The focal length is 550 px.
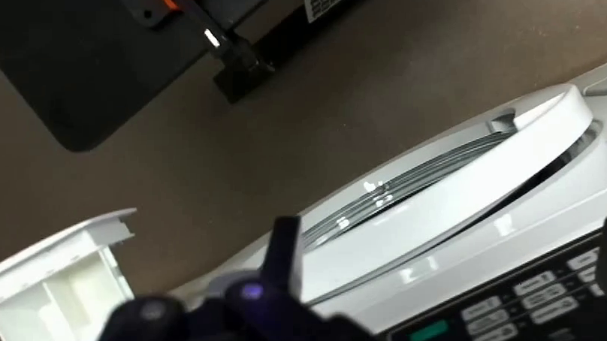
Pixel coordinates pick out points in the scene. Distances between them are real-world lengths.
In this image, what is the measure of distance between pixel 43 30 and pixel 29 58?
0.033m

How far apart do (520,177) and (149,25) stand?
0.380m

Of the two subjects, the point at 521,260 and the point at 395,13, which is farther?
the point at 395,13

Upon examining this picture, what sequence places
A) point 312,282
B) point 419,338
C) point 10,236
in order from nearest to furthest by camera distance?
1. point 419,338
2. point 312,282
3. point 10,236

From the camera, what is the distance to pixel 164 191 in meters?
1.439

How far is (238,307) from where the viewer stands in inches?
4.36

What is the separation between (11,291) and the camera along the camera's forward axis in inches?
20.29

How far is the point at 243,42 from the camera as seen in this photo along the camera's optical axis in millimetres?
593

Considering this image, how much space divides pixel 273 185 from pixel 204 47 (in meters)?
0.849

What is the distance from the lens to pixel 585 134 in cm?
55.9

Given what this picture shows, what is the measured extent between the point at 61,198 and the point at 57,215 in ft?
0.163

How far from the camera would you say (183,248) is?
1.441 m

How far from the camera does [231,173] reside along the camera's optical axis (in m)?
1.400

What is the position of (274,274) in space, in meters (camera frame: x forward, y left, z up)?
(0.127, 0.007, -0.024)

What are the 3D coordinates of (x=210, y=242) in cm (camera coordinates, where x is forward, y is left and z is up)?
(142.7, 23.5, -18.4)

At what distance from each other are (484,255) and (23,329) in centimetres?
43.2

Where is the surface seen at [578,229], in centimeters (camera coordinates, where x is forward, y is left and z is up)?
(35.9, -18.5, -4.0)

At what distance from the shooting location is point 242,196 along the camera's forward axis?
140.1cm

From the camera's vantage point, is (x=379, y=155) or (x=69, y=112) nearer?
(x=69, y=112)

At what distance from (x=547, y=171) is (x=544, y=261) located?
18.3cm

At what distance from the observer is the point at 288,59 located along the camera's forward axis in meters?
1.344

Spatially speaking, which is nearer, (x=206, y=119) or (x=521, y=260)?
(x=521, y=260)

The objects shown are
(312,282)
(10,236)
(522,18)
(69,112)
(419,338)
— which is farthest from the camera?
(10,236)
